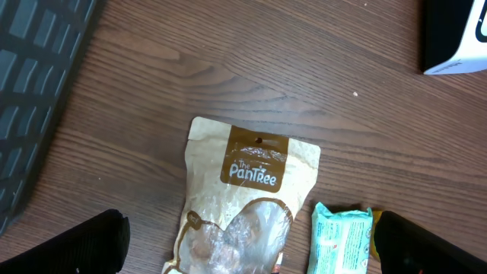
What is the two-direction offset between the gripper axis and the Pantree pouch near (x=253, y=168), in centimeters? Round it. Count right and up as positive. 1, -8
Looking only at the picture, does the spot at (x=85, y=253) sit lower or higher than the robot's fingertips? Lower.
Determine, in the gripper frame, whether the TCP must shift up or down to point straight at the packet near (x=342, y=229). down
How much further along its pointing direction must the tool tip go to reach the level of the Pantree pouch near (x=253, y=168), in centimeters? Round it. 16
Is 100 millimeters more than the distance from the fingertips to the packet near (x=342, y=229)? No.
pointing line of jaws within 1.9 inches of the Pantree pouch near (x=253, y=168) No.
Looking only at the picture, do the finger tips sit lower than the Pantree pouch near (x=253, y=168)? Yes.
